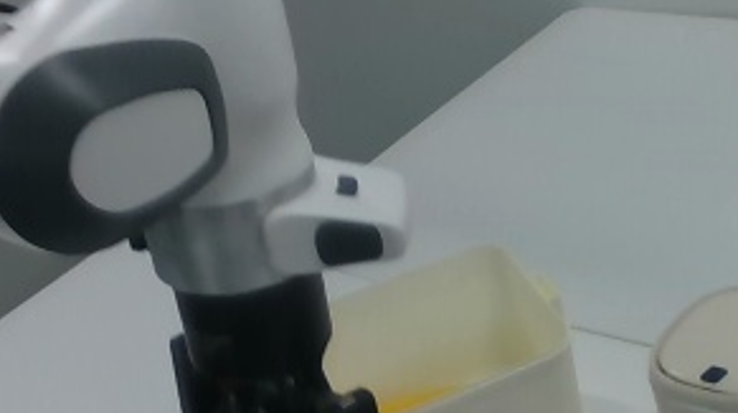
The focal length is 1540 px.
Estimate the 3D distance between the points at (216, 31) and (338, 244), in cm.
12.0
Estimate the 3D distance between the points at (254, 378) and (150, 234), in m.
0.089
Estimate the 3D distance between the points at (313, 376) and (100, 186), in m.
0.184
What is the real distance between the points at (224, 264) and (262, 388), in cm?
9.4
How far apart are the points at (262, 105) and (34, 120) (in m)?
0.119
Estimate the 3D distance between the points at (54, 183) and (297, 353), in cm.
18.3
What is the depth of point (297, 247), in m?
0.738
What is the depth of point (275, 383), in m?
0.790
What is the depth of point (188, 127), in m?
0.663
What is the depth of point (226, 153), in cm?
70.6
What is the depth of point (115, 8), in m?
0.650
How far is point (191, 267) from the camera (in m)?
0.736
